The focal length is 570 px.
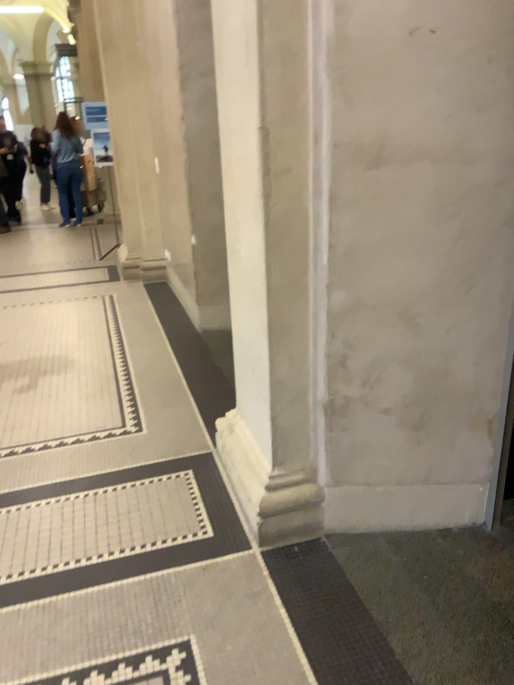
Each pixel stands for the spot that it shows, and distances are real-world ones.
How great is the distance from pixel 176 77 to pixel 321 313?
2.75 metres

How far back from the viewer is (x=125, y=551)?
7.12ft

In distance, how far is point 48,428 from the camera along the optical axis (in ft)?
10.2

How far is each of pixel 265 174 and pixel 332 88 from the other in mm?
318

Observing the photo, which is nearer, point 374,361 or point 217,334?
point 374,361

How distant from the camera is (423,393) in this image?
203 cm

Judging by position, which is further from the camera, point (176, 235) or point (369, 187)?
point (176, 235)

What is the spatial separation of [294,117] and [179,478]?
5.38ft

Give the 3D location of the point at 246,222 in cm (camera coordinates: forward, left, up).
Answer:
(200, 4, 42)

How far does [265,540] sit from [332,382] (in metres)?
0.66

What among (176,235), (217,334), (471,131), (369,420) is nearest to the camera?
(471,131)

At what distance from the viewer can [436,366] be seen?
1993mm

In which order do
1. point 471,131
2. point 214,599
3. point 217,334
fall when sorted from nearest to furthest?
point 471,131 < point 214,599 < point 217,334

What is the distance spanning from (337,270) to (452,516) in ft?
3.60

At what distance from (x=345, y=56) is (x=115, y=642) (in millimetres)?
1897

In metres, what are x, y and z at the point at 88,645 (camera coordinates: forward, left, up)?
(1.78, 0.53, -0.95)

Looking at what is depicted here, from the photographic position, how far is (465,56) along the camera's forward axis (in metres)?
1.64

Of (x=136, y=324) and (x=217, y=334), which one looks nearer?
(x=217, y=334)

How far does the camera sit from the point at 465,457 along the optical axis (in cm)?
213

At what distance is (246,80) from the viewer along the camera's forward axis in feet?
5.93

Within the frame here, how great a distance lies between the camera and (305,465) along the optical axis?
2.19m

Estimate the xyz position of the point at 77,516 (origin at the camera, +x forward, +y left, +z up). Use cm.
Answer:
(238, 75, -73)

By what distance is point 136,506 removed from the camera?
2.44 meters
